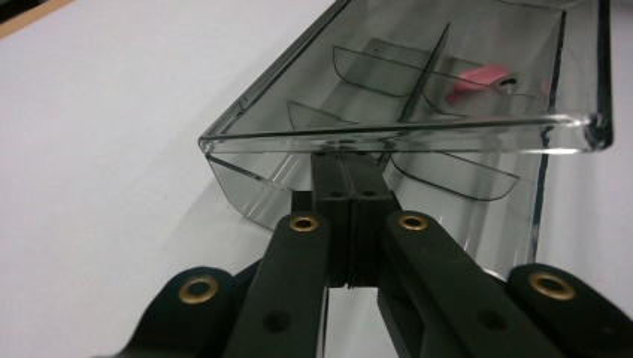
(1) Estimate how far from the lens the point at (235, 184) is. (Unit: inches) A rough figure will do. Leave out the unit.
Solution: 5
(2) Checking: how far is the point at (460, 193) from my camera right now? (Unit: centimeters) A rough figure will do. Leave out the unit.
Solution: 17
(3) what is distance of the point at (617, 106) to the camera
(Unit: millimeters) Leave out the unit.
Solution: 208
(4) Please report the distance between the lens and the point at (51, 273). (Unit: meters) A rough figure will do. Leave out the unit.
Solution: 0.15
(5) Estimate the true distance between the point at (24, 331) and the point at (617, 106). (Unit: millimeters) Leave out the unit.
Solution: 344
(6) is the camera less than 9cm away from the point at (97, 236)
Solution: no
